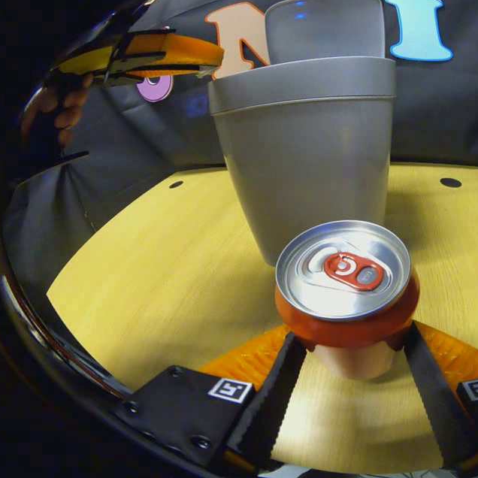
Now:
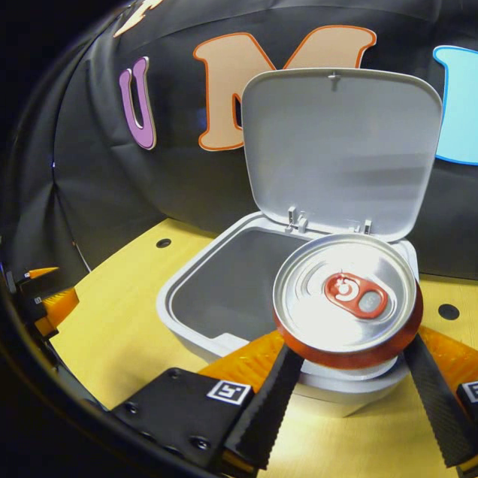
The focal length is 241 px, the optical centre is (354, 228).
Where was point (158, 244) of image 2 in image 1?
[170, 187]
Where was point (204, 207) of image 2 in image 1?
[216, 144]
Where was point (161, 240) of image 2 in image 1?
[174, 183]
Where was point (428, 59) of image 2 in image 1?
[381, 0]
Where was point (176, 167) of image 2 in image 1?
[189, 108]
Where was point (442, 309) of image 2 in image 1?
[443, 180]
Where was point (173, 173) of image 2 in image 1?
[186, 115]
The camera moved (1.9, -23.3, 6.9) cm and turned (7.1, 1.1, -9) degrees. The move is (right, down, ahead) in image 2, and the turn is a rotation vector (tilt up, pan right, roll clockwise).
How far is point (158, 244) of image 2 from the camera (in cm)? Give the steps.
Match in image 1: (170, 187)
Lens distortion: too large to triangulate
Depth by eye ~ 56.0 cm
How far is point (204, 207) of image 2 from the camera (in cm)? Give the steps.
Match in image 1: (216, 144)
Lens distortion: too large to triangulate
Depth by eye ~ 55.0 cm
